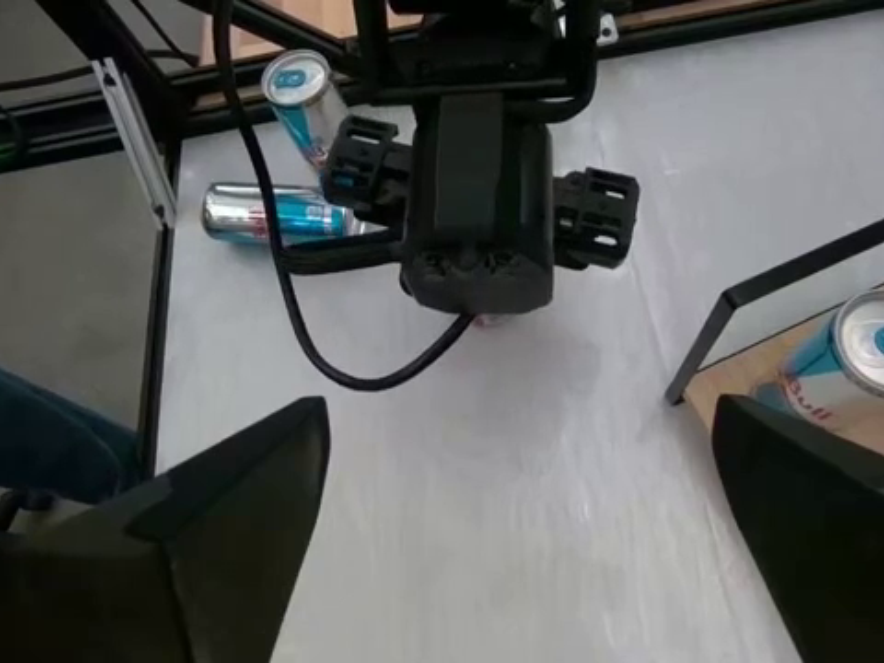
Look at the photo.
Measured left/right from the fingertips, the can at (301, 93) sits 131 mm left.
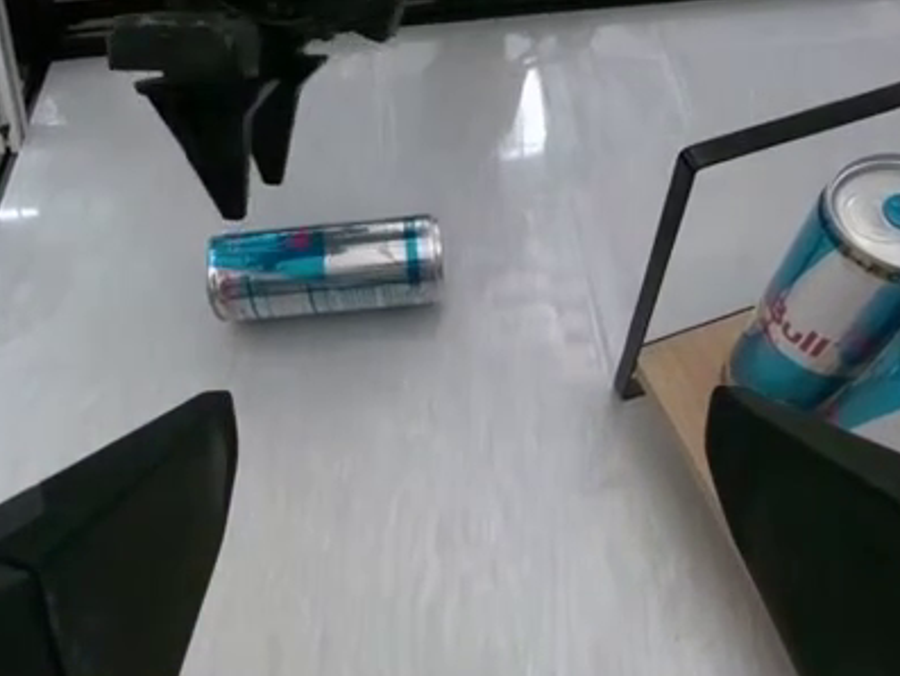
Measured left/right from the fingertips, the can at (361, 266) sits 32 mm left.
